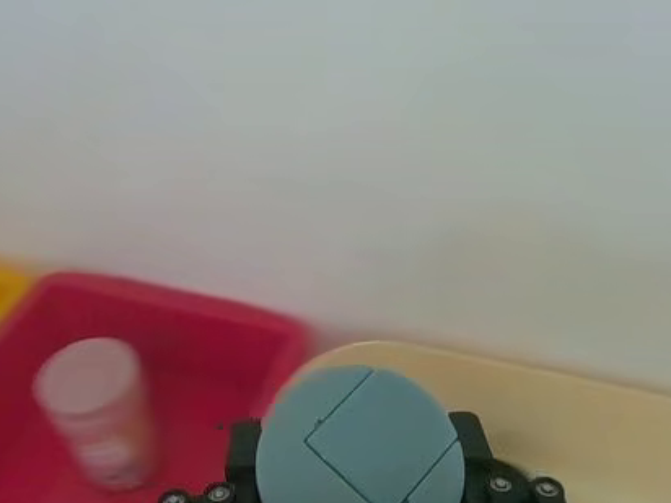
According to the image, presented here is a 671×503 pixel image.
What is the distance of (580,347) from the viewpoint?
1.015 feet

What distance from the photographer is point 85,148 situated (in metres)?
0.340

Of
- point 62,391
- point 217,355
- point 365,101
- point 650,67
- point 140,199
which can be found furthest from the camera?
point 217,355

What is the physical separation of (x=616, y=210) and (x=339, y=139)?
0.116m

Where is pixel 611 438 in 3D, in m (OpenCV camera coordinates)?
(0.139, 0.094, 0.316)

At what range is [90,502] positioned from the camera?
35.0 cm

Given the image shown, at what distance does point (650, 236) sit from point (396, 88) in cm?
11.6

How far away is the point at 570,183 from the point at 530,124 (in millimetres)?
30

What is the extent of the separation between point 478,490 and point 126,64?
241 millimetres

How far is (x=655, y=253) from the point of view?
0.259m

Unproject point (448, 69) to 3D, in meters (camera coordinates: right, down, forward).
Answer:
(0.042, -0.067, 0.241)

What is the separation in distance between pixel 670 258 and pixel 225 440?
0.853 feet

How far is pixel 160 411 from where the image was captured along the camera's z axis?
15.49 inches

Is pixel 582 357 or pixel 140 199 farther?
pixel 140 199

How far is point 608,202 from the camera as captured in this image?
0.252 metres

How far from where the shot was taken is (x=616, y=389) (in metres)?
0.302

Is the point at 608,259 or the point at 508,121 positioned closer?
the point at 508,121

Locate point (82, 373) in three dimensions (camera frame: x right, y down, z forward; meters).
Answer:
(-0.129, 0.062, 0.319)

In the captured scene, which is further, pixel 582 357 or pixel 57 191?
pixel 57 191

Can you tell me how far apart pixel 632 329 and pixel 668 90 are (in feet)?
0.386

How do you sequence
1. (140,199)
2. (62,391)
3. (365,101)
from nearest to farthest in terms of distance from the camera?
(365,101) → (62,391) → (140,199)

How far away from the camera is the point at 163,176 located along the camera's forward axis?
333 mm

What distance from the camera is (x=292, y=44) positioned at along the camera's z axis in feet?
0.847
